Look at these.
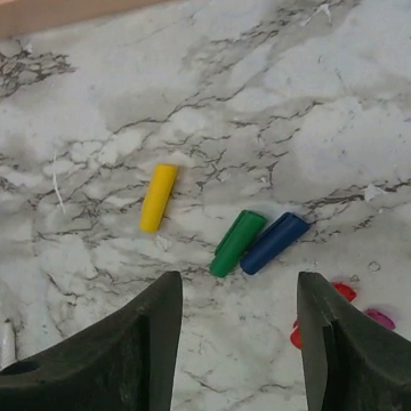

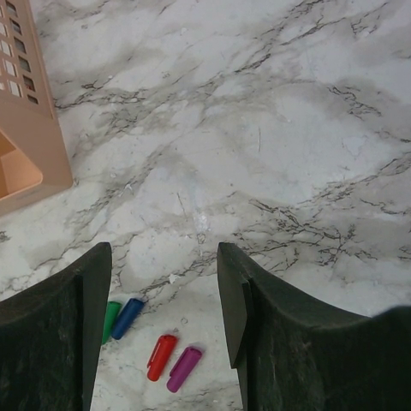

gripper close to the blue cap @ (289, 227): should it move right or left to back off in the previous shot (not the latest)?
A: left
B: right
A
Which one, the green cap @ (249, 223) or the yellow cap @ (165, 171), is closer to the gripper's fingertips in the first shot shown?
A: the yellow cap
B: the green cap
B
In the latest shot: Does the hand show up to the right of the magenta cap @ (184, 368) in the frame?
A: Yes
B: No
B
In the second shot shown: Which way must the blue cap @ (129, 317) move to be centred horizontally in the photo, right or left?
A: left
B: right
B
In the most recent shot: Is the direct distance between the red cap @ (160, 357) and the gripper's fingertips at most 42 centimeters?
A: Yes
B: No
A
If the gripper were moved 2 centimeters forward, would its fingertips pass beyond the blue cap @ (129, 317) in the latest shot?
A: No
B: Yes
A
